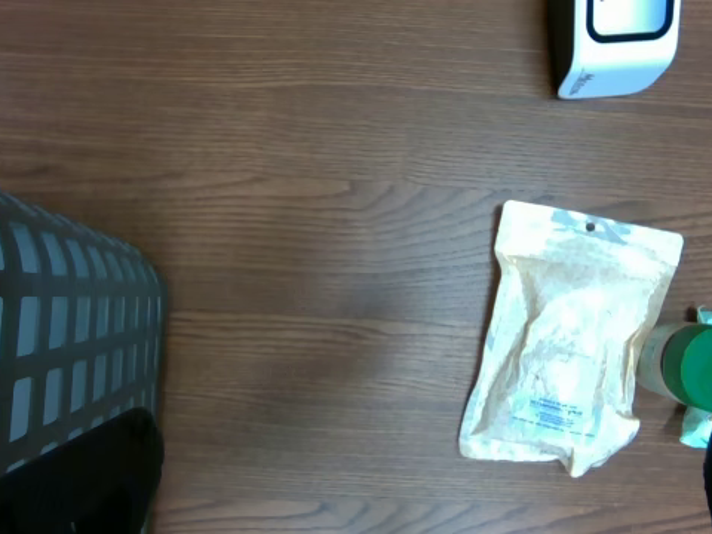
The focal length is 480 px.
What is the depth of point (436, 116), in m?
0.44
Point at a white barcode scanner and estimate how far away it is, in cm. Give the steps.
Position in the image: (614, 36)
Edge pixels: (551, 49), (675, 49)
Size in the image = 675 - 551 = 124 px
Physical size ~ 10.1 cm
Distance from the camera = focal length * physical size / size in the image = 480 * 10.1 / 124 = 39.1 cm
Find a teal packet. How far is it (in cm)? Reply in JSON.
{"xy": [699, 427], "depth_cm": 41.8}
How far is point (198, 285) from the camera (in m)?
0.42
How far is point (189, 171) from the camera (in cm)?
42.3
